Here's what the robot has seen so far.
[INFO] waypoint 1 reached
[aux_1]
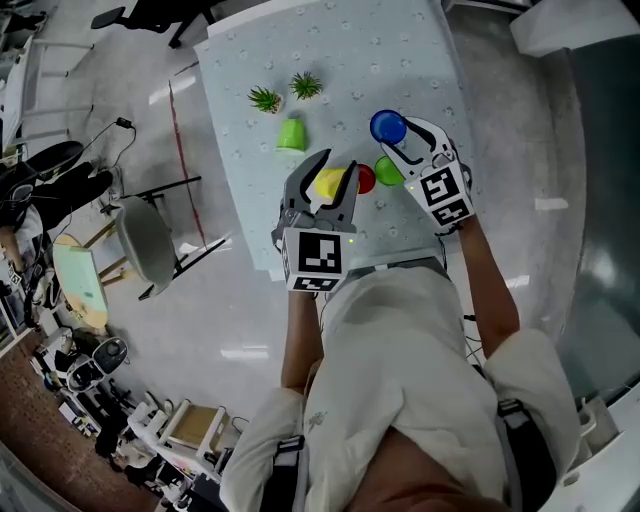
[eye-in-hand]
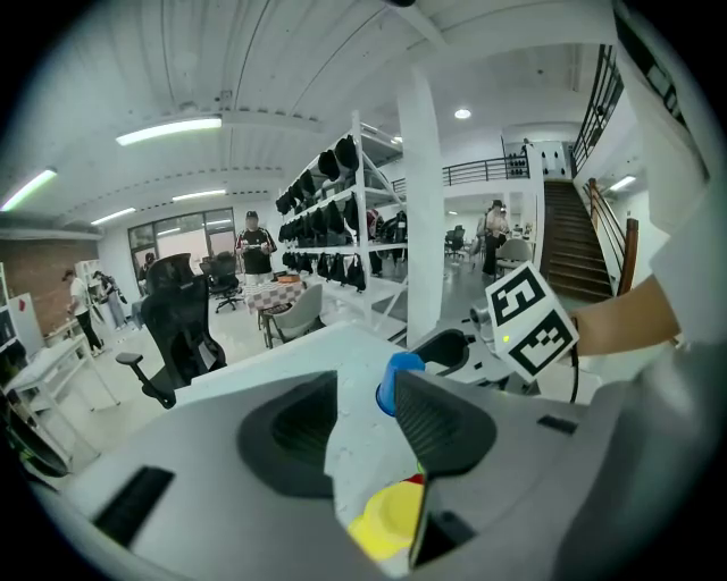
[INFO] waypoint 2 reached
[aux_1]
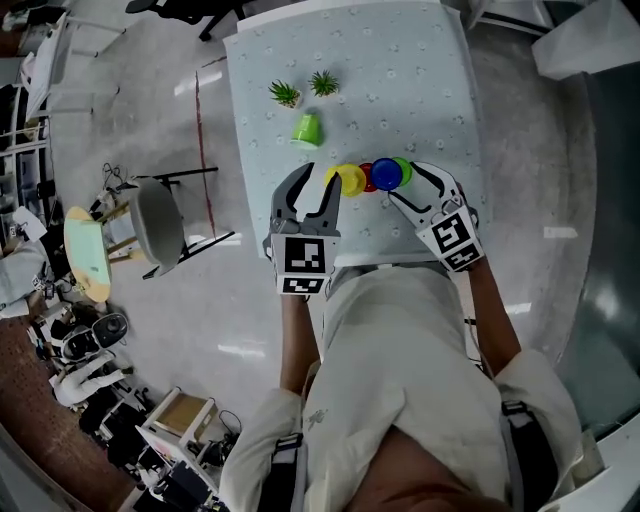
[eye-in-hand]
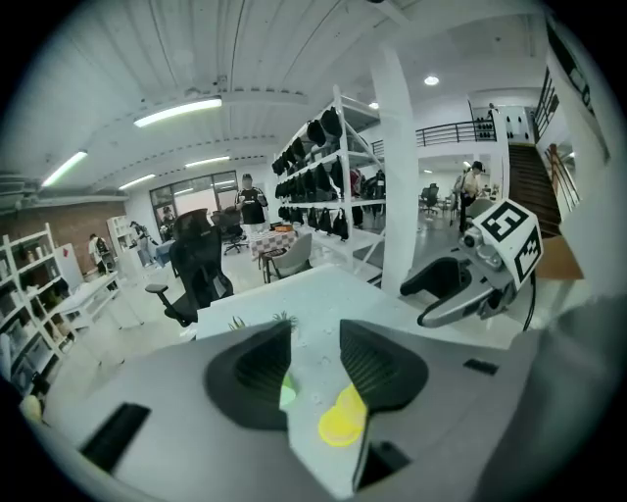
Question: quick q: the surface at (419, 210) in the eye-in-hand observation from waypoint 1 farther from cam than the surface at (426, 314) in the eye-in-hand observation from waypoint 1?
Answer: No.

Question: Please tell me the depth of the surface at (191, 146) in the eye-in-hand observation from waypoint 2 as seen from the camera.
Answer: Close to 2.56 m.

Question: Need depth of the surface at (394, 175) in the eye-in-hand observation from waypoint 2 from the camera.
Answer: 1.13 m or so.

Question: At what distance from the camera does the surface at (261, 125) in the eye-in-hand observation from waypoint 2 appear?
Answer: The surface at (261, 125) in the eye-in-hand observation from waypoint 2 sits about 2.63 m away.

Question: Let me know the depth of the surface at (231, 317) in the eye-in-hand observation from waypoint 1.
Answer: About 2.70 m.

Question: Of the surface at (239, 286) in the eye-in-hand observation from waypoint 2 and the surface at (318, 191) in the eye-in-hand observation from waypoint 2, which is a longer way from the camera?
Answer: It would be the surface at (239, 286) in the eye-in-hand observation from waypoint 2.

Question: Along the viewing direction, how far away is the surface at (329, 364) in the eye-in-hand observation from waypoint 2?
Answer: Roughly 0.29 m.

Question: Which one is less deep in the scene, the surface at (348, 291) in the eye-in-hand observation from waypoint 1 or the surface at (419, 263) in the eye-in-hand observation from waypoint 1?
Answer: The surface at (419, 263) in the eye-in-hand observation from waypoint 1 is closer.

